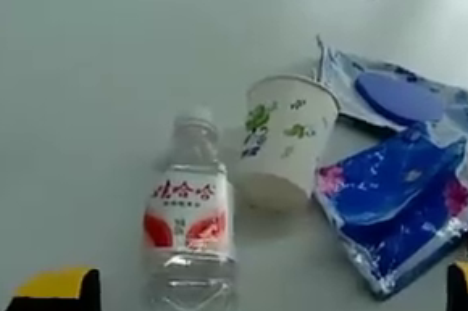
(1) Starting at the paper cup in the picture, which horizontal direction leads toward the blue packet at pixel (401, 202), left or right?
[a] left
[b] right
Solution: [b]
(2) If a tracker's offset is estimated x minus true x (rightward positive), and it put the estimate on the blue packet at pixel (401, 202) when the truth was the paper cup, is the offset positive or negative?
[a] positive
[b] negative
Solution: [a]
